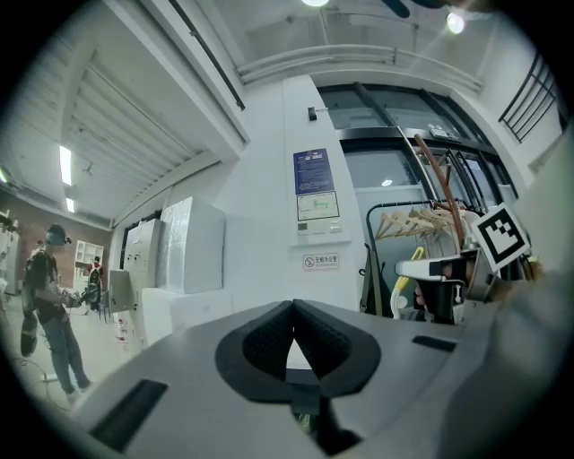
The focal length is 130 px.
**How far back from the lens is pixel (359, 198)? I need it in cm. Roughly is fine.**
~123 cm

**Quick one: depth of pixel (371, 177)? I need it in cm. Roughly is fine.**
~127 cm

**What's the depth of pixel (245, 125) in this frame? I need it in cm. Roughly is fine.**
~131 cm

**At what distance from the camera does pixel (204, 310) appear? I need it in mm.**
~709 mm

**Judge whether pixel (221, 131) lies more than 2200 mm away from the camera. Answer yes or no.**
no

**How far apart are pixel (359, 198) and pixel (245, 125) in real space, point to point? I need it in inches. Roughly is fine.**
~59 in

